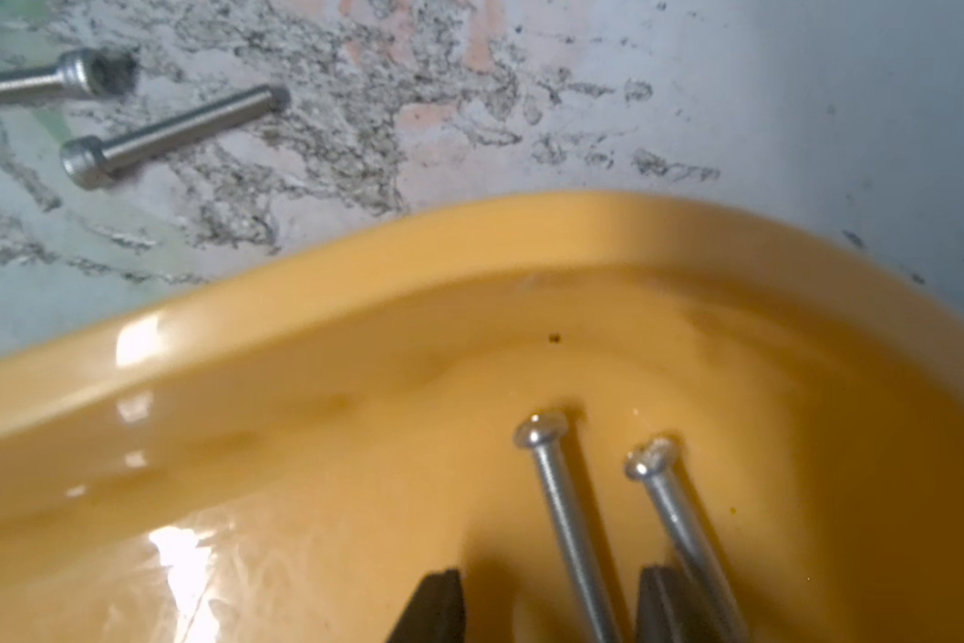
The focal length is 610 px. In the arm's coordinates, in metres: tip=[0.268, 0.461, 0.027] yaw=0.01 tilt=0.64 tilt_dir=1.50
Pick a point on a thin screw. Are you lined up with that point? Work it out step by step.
Thin screw: at (540, 432)
Spot straight below the gripper: (535, 573)
Gap right in the picture ~ 0.000 m
Gap up in the picture ~ 0.022 m
Picture right, in the arm's axes = (cos(yaw), sin(yaw)) = (cos(0.01), sin(0.01)) = (1.000, 0.010)
Picture up, in the arm's axes = (-sin(yaw), cos(yaw)) = (-0.010, 1.000)
Move = gap right * picture right + gap up * picture up = 0.000 * (1.000, 0.010) + 0.022 * (-0.010, 1.000) = (0.000, 0.022) m
New position = tip + move = (0.268, 0.461) + (0.000, 0.022) = (0.268, 0.483) m
Distance to move = sqrt(0.000**2 + 0.022**2) = 0.022 m
Lined up (within 0.02 m)? 0.022 >= 0.02, so no
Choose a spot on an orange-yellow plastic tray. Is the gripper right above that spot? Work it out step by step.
Orange-yellow plastic tray: at (163, 508)
Spot straight below the gripper: (535, 573)
Gap right in the picture ~ -0.063 m
Gap up in the picture ~ 0.010 m
Picture right, in the arm's axes = (cos(yaw), sin(yaw)) = (cos(0.01), sin(0.01)) = (1.000, 0.010)
Picture up, in the arm's axes = (-sin(yaw), cos(yaw)) = (-0.010, 1.000)
Move = gap right * picture right + gap up * picture up = -0.063 * (1.000, 0.010) + 0.010 * (-0.010, 1.000) = (-0.063, 0.009) m
New position = tip + move = (0.268, 0.461) + (-0.063, 0.009) = (0.205, 0.470) m
Distance to move = sqrt((-0.063)**2 + 0.009**2) = 0.064 m
Lined up (within 0.02 m)? 0.064 >= 0.02, so no
